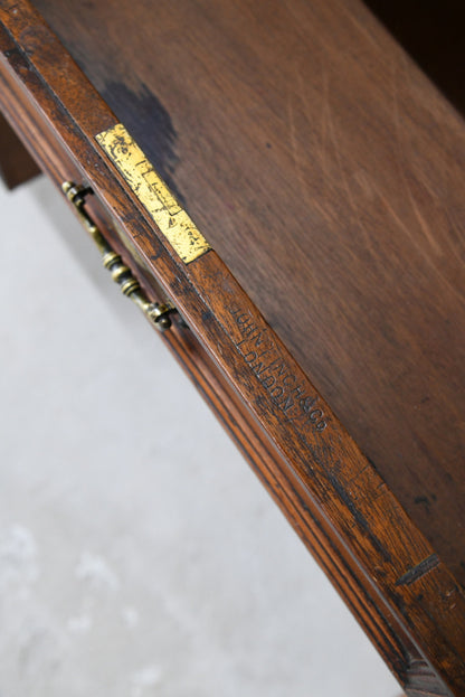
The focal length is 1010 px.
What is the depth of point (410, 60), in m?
0.630
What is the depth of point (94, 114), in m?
0.481
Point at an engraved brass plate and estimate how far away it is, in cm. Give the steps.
Pixel: (153, 194)
Endpoints: (107, 130), (198, 257)
Apparent size = √((198 - 107)² + (257 - 130)²) = 156 px
Physical size ≈ 7.3 cm
Depth = focal length × physical size / apparent size = 1010 × 7.3 / 156 = 47.3 cm
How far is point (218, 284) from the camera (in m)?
0.455
